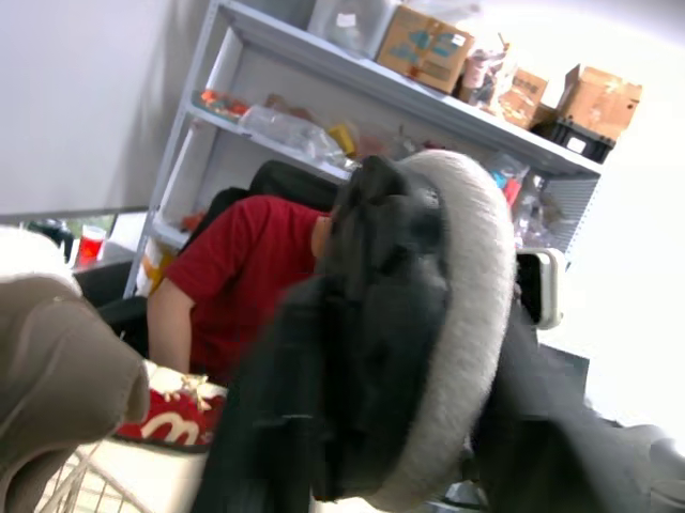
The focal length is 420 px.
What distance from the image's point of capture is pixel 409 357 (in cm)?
6.3

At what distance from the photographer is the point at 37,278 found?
0.17 metres

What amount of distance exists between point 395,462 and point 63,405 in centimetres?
14.2

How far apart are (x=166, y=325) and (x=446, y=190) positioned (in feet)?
2.76

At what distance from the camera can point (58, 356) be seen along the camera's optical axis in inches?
6.18

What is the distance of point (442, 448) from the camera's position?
0.06 m

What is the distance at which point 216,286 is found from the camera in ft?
2.89

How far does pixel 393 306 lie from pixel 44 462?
0.17 m

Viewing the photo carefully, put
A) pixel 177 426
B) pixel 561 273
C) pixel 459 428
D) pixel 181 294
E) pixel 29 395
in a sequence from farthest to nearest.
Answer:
pixel 181 294, pixel 177 426, pixel 561 273, pixel 29 395, pixel 459 428

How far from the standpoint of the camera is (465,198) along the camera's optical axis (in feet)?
0.24

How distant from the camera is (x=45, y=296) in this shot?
171 mm

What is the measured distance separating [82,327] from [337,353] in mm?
143

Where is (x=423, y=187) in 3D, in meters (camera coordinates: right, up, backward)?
(0.014, 0.012, -0.076)

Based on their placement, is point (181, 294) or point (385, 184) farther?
point (181, 294)

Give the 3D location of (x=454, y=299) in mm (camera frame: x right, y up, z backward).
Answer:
(16, -7, -64)

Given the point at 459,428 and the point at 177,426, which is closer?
the point at 459,428

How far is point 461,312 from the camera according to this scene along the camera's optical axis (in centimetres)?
6.3

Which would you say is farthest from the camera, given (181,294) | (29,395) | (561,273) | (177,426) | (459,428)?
(181,294)

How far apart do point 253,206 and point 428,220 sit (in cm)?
89.0

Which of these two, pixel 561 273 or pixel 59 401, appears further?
pixel 561 273

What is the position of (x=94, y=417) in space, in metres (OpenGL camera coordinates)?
(-0.094, -0.060, -0.156)

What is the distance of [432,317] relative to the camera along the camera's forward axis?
2.46 inches

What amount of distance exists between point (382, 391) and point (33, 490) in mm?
182
